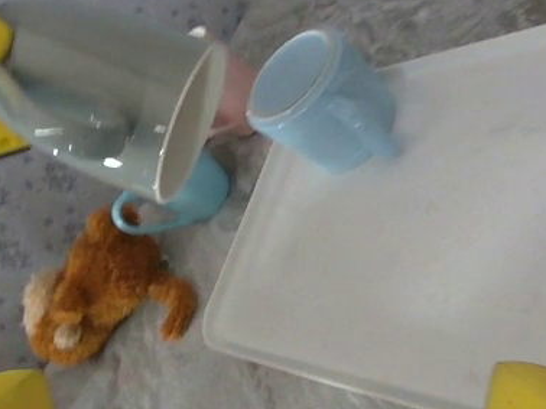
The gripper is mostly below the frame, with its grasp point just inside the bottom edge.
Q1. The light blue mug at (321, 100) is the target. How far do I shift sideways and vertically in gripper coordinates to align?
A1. Right 4.3 cm and down 5.3 cm.

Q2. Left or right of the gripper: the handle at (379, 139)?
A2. Right.

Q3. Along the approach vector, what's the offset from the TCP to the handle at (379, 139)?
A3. ~32.3 cm.

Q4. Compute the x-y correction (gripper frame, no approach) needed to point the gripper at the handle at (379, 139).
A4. Right 8.6 cm and down 8.0 cm.

